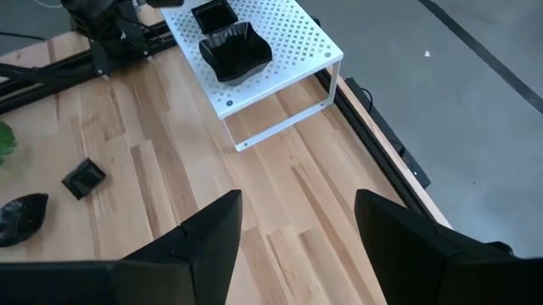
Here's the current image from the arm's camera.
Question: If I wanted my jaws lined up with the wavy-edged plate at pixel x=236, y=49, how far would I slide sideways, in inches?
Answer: 2.9 inches left

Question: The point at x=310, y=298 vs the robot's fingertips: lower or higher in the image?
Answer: lower

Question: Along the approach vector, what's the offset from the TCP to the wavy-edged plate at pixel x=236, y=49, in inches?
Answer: 14.2 inches

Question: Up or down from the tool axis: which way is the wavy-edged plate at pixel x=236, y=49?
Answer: up

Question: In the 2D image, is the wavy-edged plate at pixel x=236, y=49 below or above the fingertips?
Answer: above

